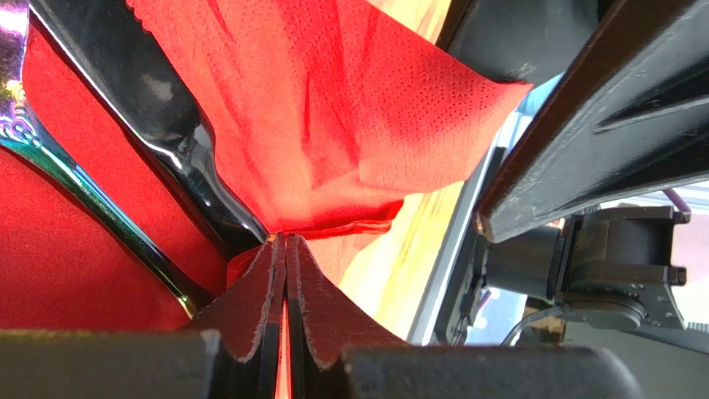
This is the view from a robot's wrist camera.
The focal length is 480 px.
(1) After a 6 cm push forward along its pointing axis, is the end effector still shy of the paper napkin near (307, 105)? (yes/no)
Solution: No
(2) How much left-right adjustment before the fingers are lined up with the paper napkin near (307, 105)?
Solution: 0.6 cm to the right
